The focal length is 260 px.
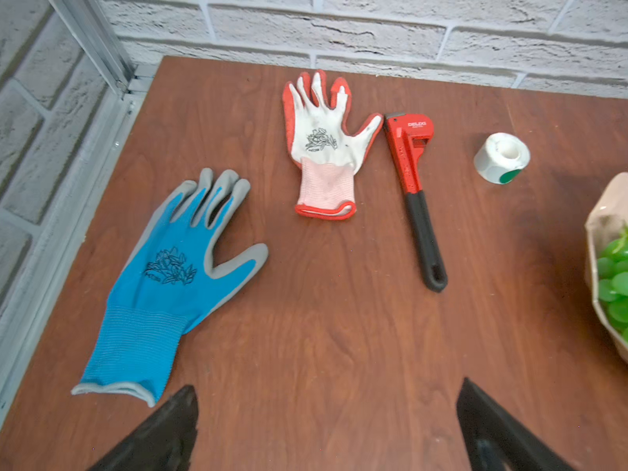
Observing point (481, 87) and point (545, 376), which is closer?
point (545, 376)

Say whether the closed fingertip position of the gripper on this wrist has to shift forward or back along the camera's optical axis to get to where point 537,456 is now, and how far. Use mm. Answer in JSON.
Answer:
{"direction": "back", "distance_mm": 35}

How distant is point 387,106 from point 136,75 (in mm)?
387

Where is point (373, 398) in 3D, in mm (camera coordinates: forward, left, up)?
(233, -54, -138)

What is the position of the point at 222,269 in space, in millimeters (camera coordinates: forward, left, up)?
(268, 90, -33)

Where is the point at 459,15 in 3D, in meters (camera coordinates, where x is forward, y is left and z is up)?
(0.367, -0.205, 0.288)

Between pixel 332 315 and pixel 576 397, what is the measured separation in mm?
241

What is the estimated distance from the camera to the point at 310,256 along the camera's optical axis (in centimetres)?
28.8

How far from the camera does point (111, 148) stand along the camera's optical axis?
1.219ft

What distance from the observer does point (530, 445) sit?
0.198ft

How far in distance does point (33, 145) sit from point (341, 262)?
14.25 inches

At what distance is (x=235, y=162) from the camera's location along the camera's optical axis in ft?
1.115

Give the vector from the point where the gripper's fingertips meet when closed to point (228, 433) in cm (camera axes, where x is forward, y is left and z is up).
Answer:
(13.1, 7.7, -10.3)

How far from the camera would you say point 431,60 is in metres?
0.416

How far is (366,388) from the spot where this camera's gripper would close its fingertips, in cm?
16.9

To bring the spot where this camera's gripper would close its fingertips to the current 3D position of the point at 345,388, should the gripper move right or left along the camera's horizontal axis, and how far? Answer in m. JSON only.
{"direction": "right", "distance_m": 0.024}

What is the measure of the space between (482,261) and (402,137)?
173 mm

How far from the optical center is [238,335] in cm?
25.5

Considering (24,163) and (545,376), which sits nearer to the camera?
(545,376)

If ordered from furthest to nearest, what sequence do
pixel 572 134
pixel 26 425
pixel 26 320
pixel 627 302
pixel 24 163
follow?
pixel 572 134 → pixel 24 163 → pixel 26 320 → pixel 26 425 → pixel 627 302

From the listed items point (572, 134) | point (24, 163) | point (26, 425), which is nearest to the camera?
point (26, 425)

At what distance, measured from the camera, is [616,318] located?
0.686 ft

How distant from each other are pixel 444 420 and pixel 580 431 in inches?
4.95

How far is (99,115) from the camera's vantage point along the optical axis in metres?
0.394

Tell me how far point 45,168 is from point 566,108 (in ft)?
2.342

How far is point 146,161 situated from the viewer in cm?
34.4
